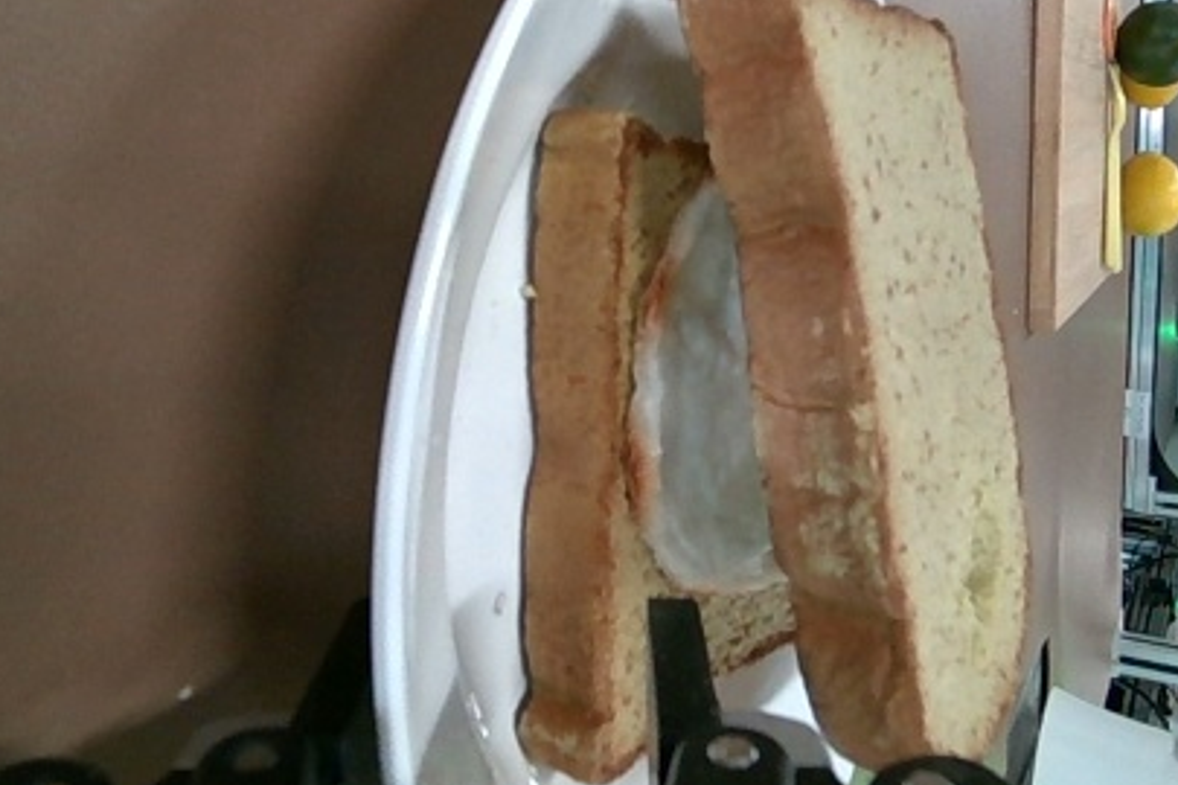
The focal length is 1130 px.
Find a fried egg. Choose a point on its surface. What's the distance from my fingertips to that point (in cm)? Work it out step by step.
Where the fingertips would meet: at (526, 662), depth ~ 16.4 cm
Fried egg: at (699, 399), depth ~ 18.7 cm
Forward = object depth - fingertip depth = 18.7 - 16.4 = 2.3 cm
Right of the fingertips ~ 2.7 cm
Down from the fingertips ~ -3.5 cm
Distance = sqrt(forward**2 + right**2 + down**2) = sqrt(2.3**2 + 2.7**2 + (-3.5)**2) = 5.0 cm
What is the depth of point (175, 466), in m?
0.135
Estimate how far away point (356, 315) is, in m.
0.161
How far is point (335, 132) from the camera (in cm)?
15.6
